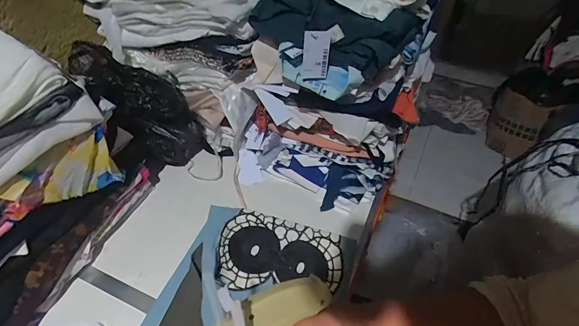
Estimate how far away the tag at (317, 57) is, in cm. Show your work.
Edge pixels: (318, 31), (314, 79)
Physical size ≈ 6.8 cm
Size in the image = √((318 − 314)² + (79 − 31)²) = 48 px
Focal length ≈ 340 px
Distance from the camera = focal length × physical size / size in the image = 340 × 6.8 / 48 = 48.2 cm
